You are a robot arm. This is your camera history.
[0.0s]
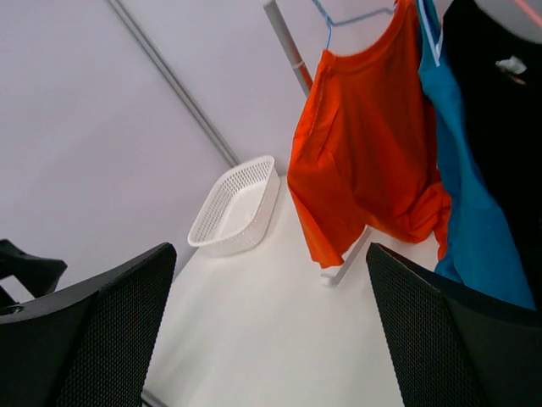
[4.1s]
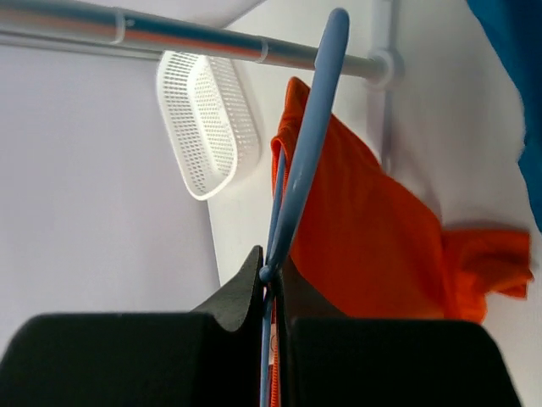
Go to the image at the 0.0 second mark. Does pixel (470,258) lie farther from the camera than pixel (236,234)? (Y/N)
N.
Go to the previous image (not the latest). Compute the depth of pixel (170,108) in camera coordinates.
About 101.4 centimetres.
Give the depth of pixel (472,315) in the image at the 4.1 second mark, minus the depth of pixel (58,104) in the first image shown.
-36.5 centimetres.
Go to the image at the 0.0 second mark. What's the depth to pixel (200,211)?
About 103.2 centimetres.
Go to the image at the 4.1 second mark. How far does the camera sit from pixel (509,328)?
About 42.3 centimetres.
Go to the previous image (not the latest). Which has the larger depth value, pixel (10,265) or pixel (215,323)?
Pixel (215,323).
